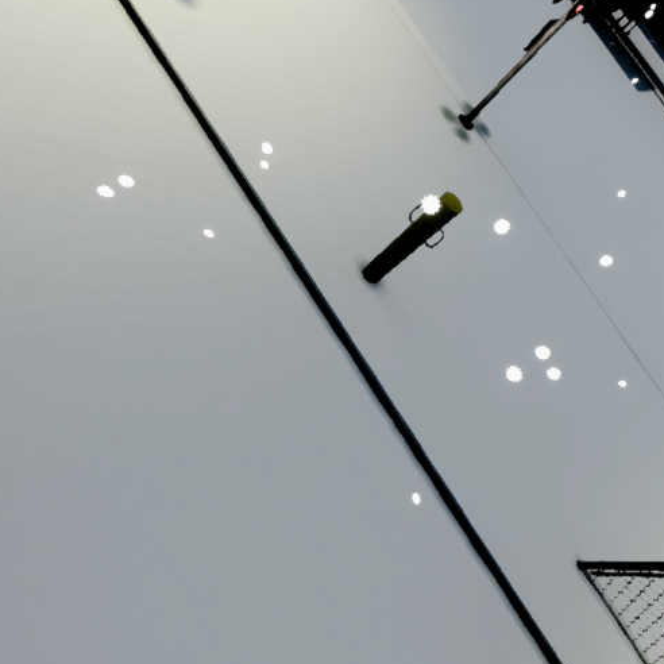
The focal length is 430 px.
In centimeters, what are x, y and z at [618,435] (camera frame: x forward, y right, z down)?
(607, 382, 142)

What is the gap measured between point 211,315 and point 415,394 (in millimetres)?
2116

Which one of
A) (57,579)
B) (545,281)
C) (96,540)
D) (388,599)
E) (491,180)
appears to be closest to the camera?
(57,579)

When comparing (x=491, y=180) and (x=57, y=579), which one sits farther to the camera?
(x=491, y=180)

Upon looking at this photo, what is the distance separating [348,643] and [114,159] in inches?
173

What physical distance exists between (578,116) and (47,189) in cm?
1274

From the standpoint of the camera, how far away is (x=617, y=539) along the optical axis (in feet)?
16.7

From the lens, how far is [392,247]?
14.2 feet

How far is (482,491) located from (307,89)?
5.04 meters

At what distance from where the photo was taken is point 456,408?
457 cm

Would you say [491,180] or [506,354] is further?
[491,180]

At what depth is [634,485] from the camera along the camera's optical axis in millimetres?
5748

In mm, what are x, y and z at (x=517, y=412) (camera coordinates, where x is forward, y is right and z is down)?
(5076, 2094, 940)

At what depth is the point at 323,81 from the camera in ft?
19.2

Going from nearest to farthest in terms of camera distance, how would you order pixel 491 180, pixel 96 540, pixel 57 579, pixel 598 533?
pixel 57 579 < pixel 96 540 < pixel 598 533 < pixel 491 180

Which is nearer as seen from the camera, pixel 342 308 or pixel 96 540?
pixel 96 540

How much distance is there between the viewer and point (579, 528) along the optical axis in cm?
481

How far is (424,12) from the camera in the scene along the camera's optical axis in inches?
371

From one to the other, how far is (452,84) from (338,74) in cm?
272

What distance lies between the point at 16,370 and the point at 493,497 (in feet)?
13.9

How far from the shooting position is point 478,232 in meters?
6.33

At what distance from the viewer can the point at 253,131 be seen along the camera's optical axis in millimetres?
4689

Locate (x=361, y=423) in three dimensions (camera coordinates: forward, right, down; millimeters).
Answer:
(3994, 256, 859)
